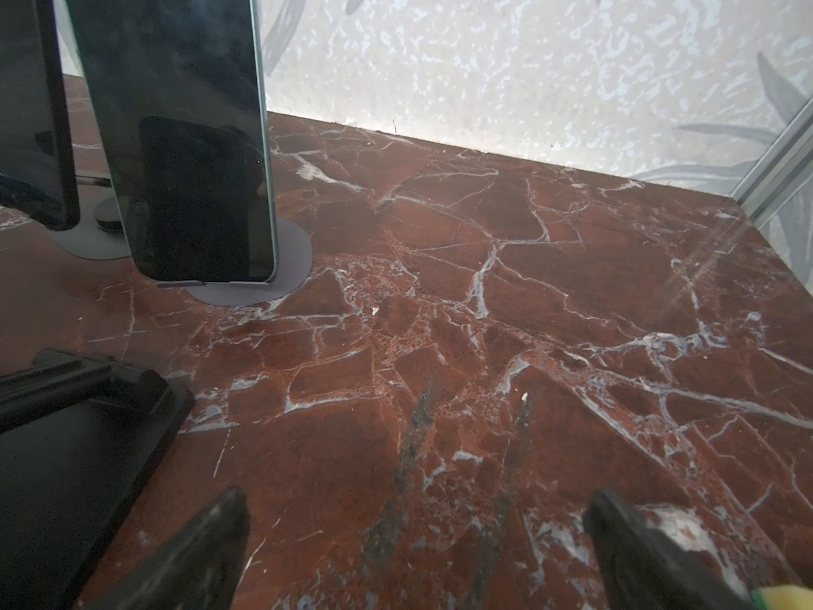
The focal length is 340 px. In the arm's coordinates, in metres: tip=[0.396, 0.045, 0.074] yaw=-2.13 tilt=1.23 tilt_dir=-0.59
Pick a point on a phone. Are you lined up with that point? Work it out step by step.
Phone: pixel (191, 158)
Spot straight below the gripper: (395, 555)
Error right in the picture ≈ -0.103 m
Error up in the picture ≈ 0.129 m
Picture right, in the arm's axes = (cos(yaw), sin(yaw)) = (cos(-2.13), sin(-2.13)) = (-0.531, -0.848)
Picture up, in the arm's axes = (-sin(yaw), cos(yaw)) = (0.848, -0.531)
Move = error right × picture right + error up × picture up = -0.103 × (-0.531, -0.848) + 0.129 × (0.848, -0.531) = (0.164, 0.019) m
Goal = tip + move = (0.396, 0.045) + (0.164, 0.019) = (0.560, 0.064) m
Distance to move = √(0.164² + 0.019²) = 0.165 m
Lined up (within 0.02 m)? 0.165 ≥ 0.02, so no
